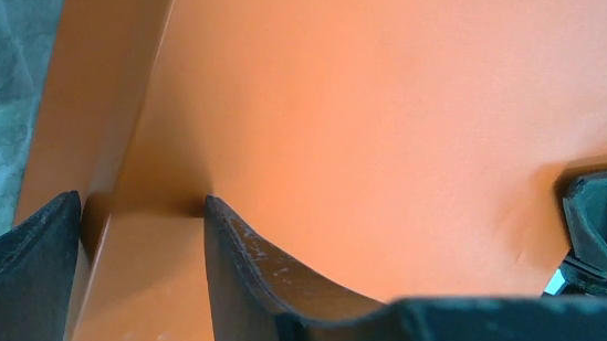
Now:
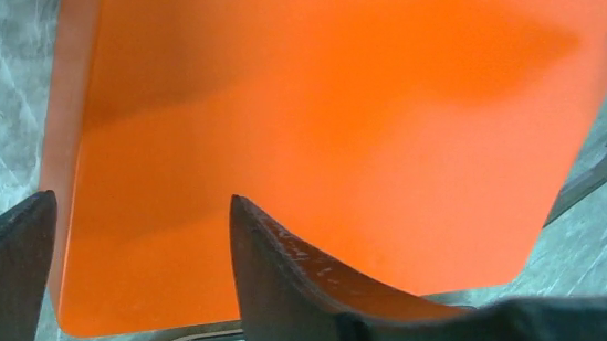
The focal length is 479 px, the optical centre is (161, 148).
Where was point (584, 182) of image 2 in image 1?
hidden
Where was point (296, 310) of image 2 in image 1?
on the gripper
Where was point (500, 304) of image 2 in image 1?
on the gripper
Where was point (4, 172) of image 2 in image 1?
out of view
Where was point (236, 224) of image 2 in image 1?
on the gripper
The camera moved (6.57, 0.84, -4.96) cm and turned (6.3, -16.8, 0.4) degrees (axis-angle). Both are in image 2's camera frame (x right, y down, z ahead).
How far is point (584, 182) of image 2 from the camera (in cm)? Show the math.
Match in image 1: hidden, so can't triangulate
Depth by eye ≈ 44.8 cm
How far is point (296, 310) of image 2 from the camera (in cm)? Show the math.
Match in image 1: it moves with the camera, so can't triangulate
Depth by eye ≈ 7.6 cm
